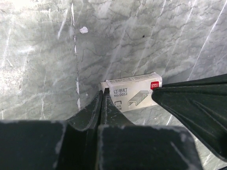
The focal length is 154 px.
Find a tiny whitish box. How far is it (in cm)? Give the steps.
Position in the image: (136, 94)
Endpoints: (130, 77), (136, 109)
Size in the image = √((136 - 130)² + (109 - 77)²) = 33 px
True size ≈ 3.4 cm
Depth = focal length · true size / size in the image = 154 · 3.4 / 33 = 15.9 cm
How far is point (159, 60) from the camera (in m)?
0.168
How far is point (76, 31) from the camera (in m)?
0.132
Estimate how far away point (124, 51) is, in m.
0.151
